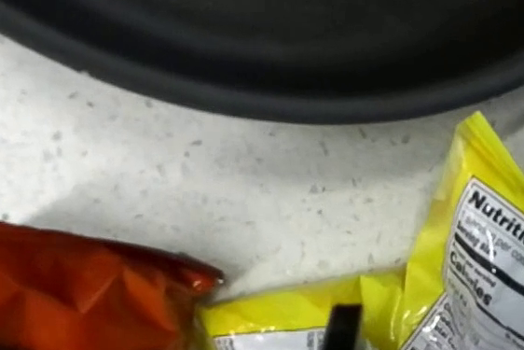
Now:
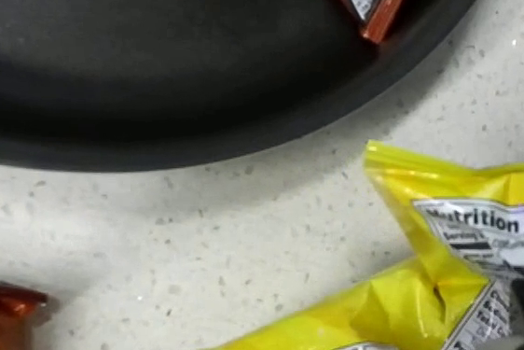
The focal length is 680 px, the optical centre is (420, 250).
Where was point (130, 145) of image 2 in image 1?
[319, 95]
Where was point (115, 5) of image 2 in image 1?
out of view
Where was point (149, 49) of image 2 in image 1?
[317, 2]
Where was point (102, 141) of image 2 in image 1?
[289, 90]
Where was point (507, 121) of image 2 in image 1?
out of view
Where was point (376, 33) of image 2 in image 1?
out of view
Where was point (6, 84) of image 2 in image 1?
[174, 31]
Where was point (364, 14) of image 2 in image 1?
out of view
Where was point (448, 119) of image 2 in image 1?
out of view
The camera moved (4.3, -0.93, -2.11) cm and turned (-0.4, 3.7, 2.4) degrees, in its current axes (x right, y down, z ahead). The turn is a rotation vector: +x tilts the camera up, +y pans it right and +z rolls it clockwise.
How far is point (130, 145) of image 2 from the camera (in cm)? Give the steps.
Match in image 1: (319, 95)
Lens distortion: small
Corrected for the turn = (319, 95) rotated by (0.4, -3.7, -2.4) degrees = (267, 93)
Disparity in x = 267 - 130 = 137 px
Pixels from centre = 267 - 420 = -153 px
Depth = (focal length · move right - pixels from centre · move ahead) / disparity = (680 · 4.3 - (-153) · (-2.11)) / 137 = (2924 - 322.83) / 137 = 2601.17 / 137 = 19.0 cm
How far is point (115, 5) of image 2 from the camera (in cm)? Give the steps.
Match in image 1: out of view, so can't triangulate
Depth by eye ≈ 22.6 cm
